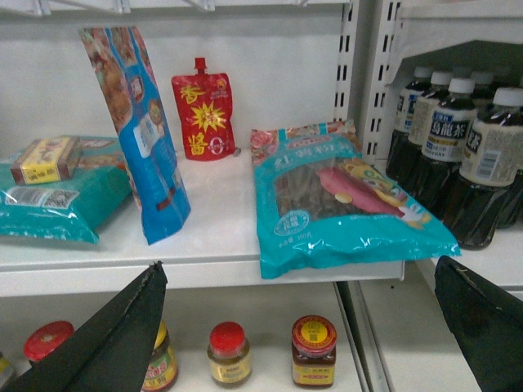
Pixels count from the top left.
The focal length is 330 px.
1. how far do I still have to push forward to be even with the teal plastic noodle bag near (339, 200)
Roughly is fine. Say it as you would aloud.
Two hundred fifty-six millimetres
